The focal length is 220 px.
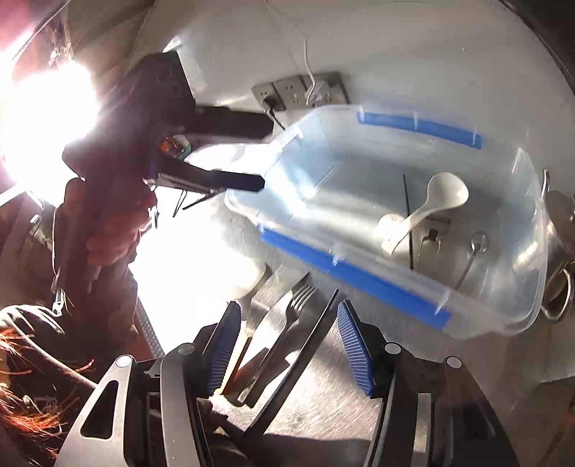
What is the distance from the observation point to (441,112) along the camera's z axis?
0.265 m

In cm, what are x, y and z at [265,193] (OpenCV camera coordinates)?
(-4.1, -10.9, 43.2)

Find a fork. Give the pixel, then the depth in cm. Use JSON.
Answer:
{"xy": [295, 305], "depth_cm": 36.3}

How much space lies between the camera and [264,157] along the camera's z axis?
399 millimetres

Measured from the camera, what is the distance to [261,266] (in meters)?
0.431

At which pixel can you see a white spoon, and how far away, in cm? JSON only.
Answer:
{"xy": [248, 276], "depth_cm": 42.9}

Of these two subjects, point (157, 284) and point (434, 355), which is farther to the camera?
point (157, 284)

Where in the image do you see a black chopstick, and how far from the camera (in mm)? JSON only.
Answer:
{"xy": [311, 334], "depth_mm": 337}

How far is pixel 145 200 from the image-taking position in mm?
166

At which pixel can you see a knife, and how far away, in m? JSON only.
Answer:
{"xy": [257, 311], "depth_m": 0.380}

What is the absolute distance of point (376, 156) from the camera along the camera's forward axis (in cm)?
46.0

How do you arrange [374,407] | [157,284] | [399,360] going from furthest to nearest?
1. [157,284]
2. [374,407]
3. [399,360]

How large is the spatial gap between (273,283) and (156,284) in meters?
0.372

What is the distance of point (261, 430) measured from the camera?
269 millimetres

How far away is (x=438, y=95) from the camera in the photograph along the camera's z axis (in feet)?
0.790

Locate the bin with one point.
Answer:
[395,283]

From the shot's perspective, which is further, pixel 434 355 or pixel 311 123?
pixel 311 123

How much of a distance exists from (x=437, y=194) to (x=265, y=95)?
509 millimetres

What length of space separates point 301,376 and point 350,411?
10.0cm

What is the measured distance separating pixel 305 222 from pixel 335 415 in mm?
366

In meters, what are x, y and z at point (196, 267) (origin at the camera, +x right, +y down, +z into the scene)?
(-0.219, 0.045, 0.508)

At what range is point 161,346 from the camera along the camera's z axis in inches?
16.68
